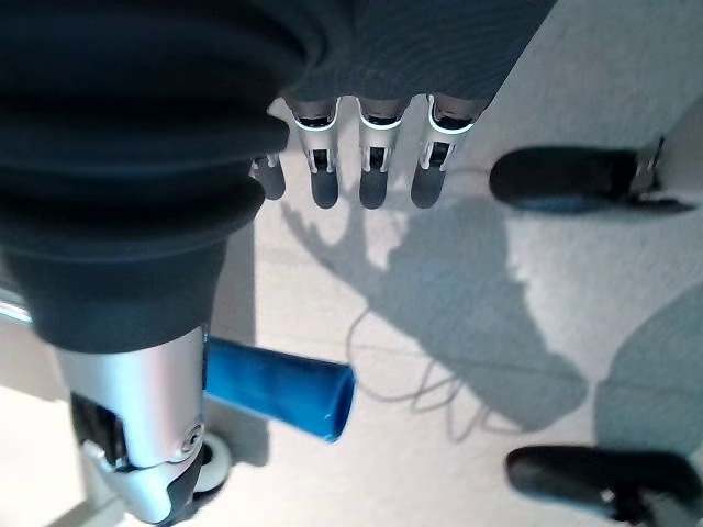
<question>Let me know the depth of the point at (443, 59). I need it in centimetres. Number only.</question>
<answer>8.4</answer>
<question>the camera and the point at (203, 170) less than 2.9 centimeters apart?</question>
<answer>no</answer>
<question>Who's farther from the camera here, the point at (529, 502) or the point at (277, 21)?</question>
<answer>point at (529, 502)</answer>
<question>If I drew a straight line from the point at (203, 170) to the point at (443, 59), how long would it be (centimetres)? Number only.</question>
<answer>6.4</answer>
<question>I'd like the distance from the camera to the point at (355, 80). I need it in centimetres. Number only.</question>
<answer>9.3</answer>
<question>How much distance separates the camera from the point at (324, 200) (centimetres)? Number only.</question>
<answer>23.8</answer>
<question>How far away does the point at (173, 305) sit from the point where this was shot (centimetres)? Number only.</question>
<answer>8.4</answer>
